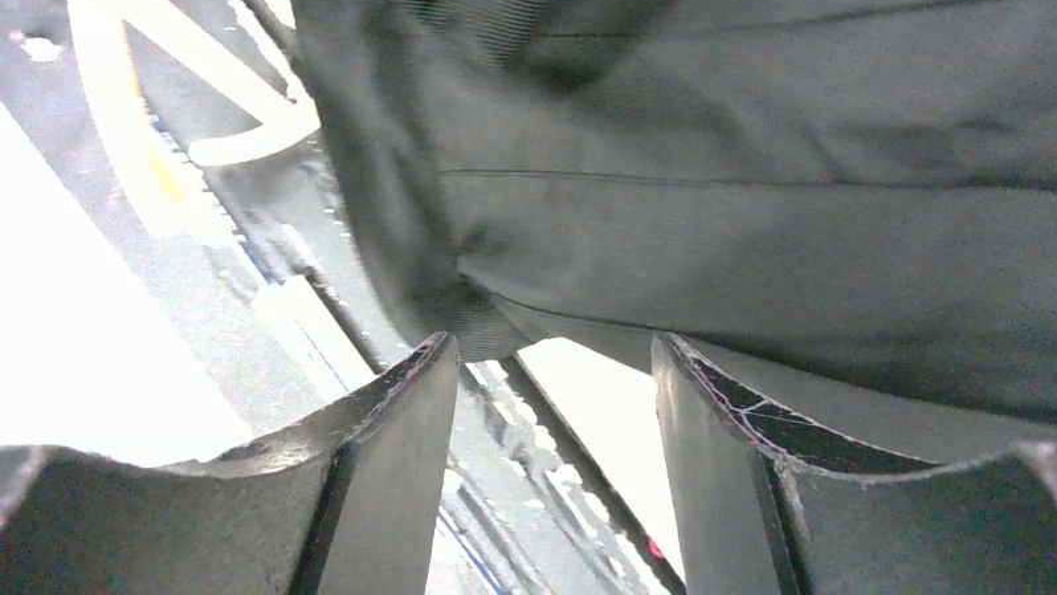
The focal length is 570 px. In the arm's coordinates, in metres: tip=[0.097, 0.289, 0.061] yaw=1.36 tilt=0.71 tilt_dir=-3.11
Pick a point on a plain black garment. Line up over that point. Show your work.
Plain black garment: pixel (774, 158)
Where the gripper would land: (584, 297)
Offset right in the image: about 0.059 m
Offset up in the image: about 0.047 m
Image right, in the arm's axes = (cos(yaw), sin(yaw)) = (cos(1.36), sin(1.36)) = (0.209, 0.978)
Image up, in the arm's axes = (-sin(yaw), cos(yaw)) = (-0.978, 0.209)
Move = offset right * image right + offset up * image up = 0.059 * (0.209, 0.978) + 0.047 * (-0.978, 0.209) = (-0.034, 0.068) m
New position = tip + move = (0.097, 0.289) + (-0.034, 0.068) = (0.063, 0.357) m
Distance to move = sqrt((-0.034)^2 + 0.068^2) = 0.076 m
Lined up already (within 0.02 m)? 0.076 >= 0.02, so no
